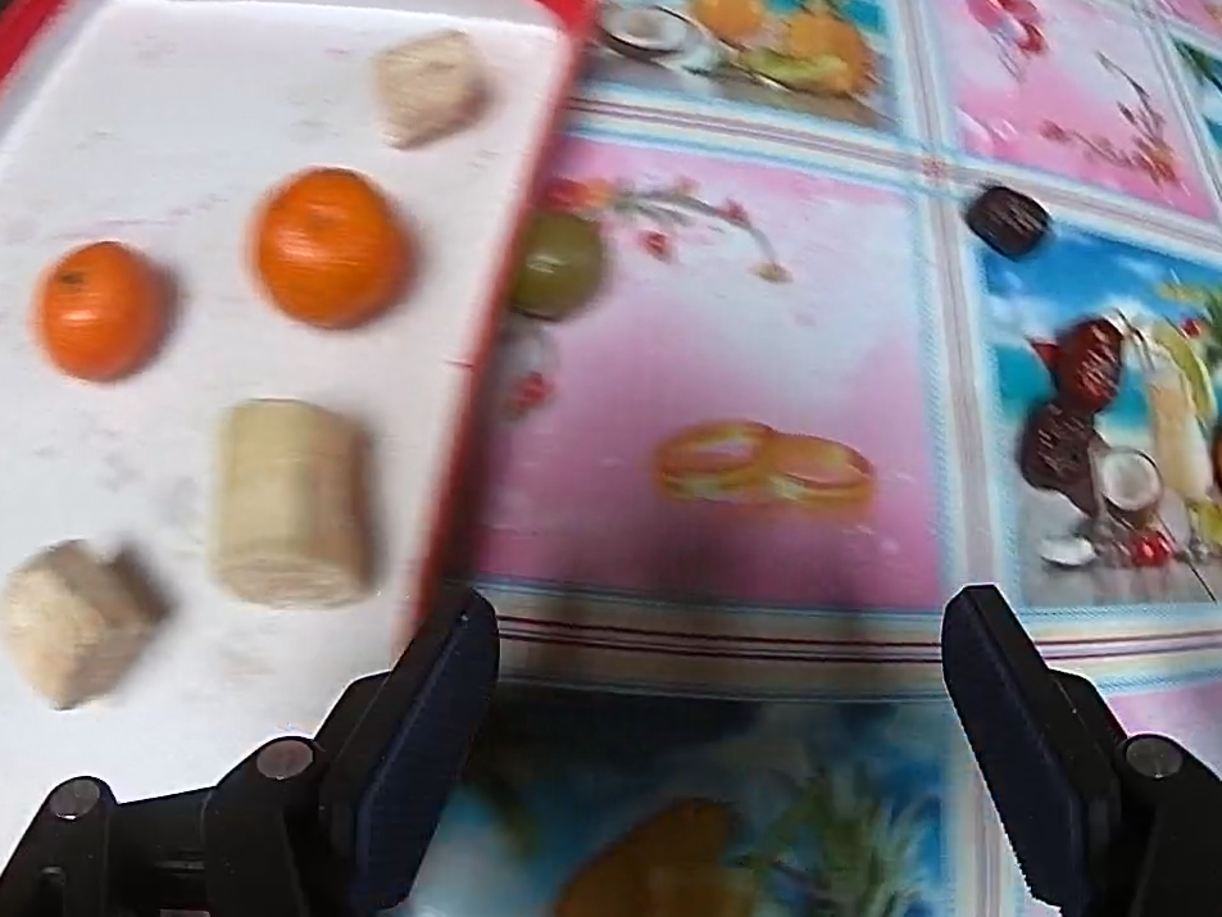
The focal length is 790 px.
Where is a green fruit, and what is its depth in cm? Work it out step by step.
Pixel: (557, 264)
Endpoints: (548, 320), (578, 208)
Apparent size = √((578 − 548)² + (320 − 208)²) = 116 px
True size ≈ 2.8 cm
Distance from the camera = focal length × true size / apparent size = 790 × 2.8 / 116 = 19.1 cm
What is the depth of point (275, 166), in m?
0.19
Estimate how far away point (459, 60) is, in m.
0.19
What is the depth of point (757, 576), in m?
0.18
